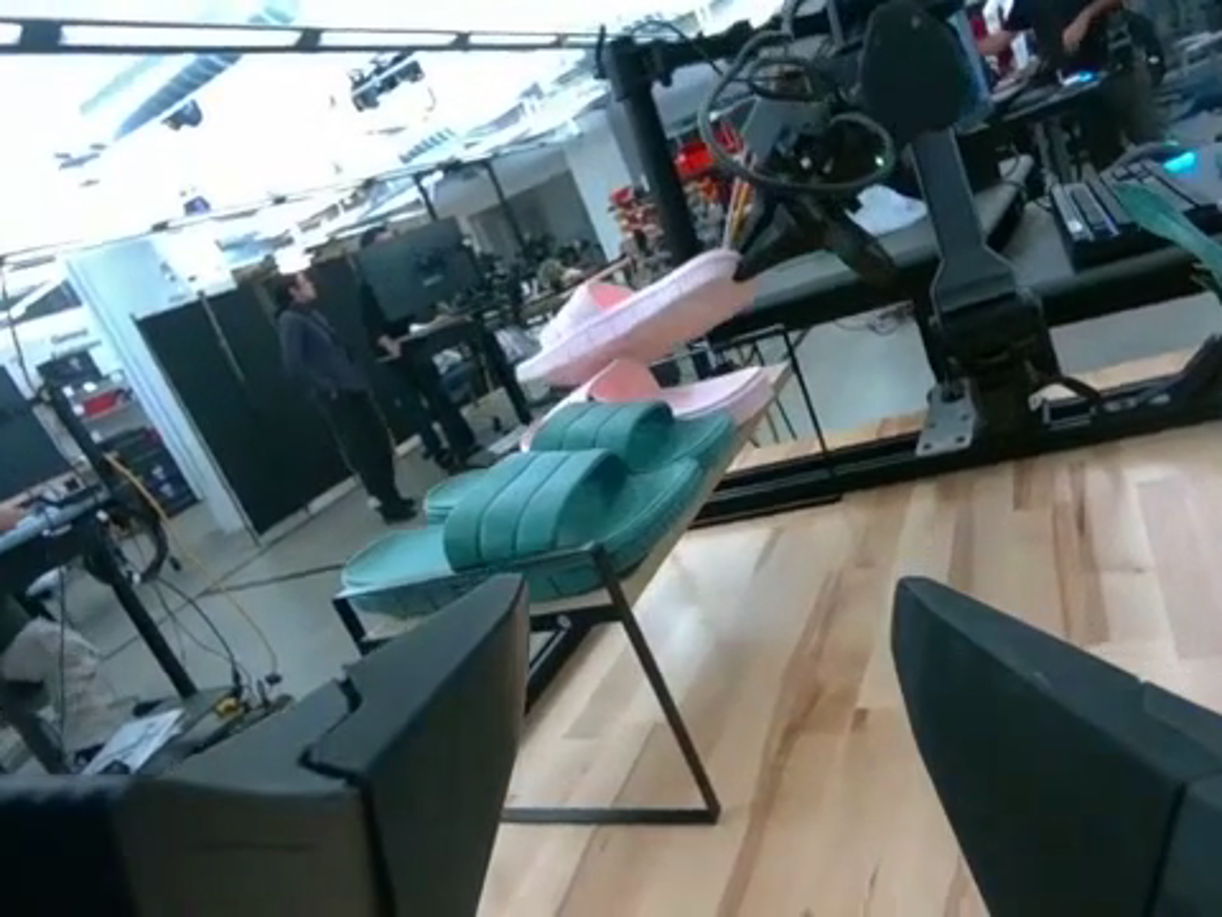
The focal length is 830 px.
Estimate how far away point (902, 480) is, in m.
0.78
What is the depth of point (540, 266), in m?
5.00
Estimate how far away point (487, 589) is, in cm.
10.0
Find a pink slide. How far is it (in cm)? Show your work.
Pixel: (612, 322)
Edge pixels: (543, 344), (751, 285)
Size in the image = √((751 - 543)² + (344 - 285)²) = 216 px
Actual size ≈ 17.4 cm
Depth = focal length × actual size / size in the image = 830 × 17.4 / 216 = 66.9 cm
